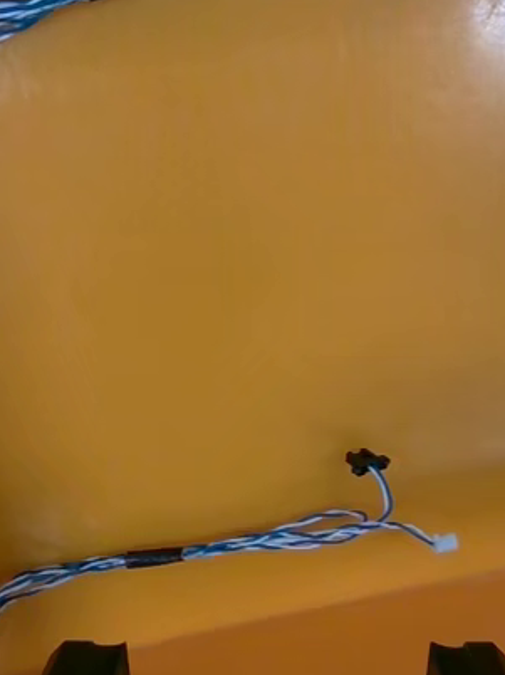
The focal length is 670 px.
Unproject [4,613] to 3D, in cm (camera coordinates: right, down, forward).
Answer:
(-8.5, 9.5, 22.9)

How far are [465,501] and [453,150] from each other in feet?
0.406

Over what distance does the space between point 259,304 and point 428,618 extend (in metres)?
0.129

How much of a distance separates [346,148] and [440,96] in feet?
0.106

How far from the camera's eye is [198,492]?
224 mm

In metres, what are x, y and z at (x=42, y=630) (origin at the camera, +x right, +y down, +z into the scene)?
(-0.073, 0.103, 0.233)

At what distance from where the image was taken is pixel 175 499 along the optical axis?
0.735 ft

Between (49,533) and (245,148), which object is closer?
(245,148)

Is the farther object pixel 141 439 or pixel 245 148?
pixel 141 439

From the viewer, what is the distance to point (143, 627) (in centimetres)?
23.8

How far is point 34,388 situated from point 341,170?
0.116 m

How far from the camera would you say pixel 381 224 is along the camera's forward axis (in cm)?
20.5

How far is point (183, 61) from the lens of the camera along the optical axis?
186 millimetres

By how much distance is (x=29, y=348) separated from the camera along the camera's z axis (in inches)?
8.07

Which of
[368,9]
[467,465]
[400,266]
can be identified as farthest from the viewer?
[467,465]

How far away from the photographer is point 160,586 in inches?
9.20

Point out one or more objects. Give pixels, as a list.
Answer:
- twisted cable (208, 549)

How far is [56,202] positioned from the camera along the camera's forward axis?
193mm
